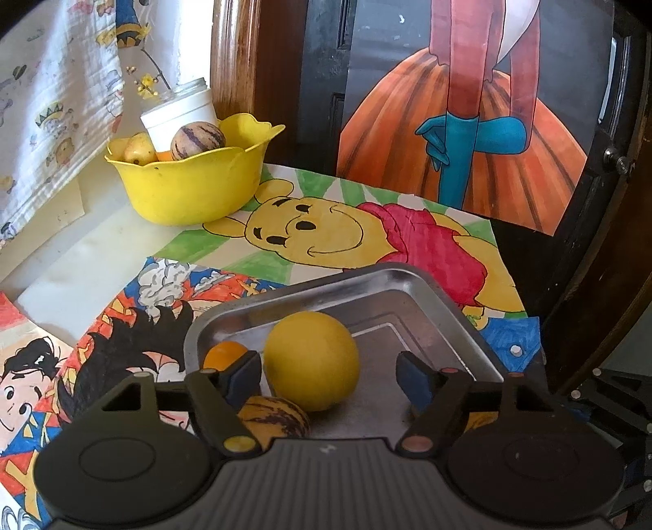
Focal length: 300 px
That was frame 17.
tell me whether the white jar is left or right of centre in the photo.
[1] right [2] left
2
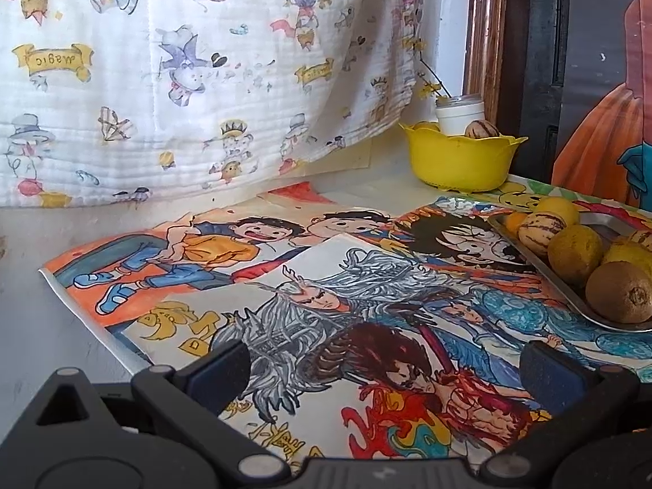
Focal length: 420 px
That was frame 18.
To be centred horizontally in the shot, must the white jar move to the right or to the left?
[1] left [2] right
1
